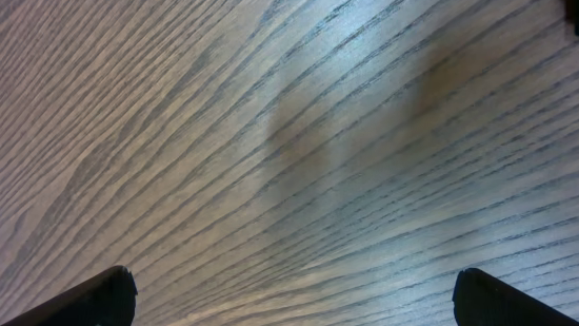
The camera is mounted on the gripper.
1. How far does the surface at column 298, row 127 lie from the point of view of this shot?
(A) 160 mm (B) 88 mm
(A) 160 mm
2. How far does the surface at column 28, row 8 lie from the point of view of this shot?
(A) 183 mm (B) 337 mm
(A) 183 mm
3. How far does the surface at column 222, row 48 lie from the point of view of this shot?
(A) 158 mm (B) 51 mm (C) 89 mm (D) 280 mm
(A) 158 mm
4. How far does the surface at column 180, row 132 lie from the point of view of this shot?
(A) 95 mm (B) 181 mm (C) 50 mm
(B) 181 mm
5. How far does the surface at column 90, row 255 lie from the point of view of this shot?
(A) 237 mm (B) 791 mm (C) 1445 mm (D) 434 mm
(A) 237 mm
